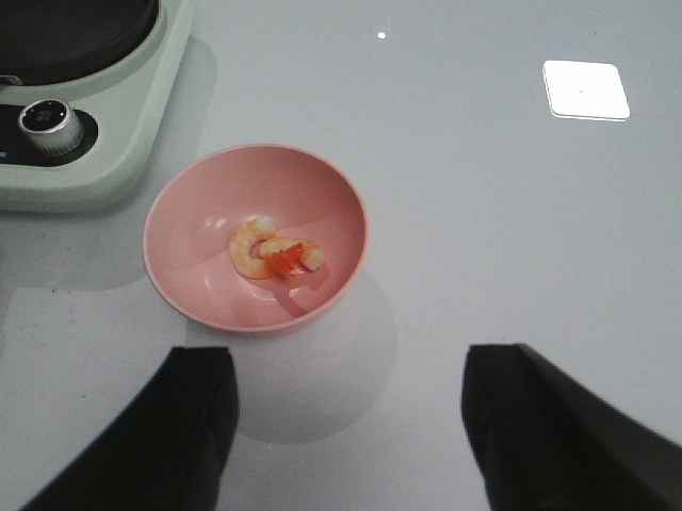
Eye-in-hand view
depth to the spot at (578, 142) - 43.8 cm
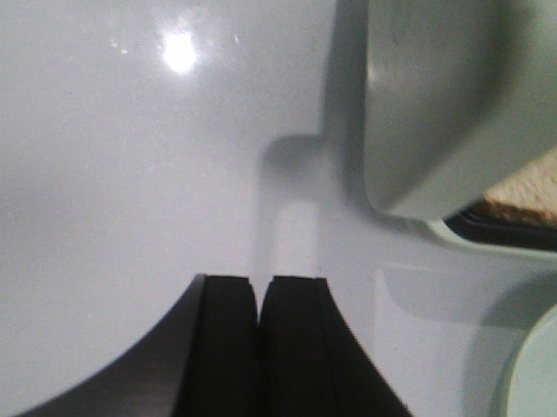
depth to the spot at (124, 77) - 33.8 cm
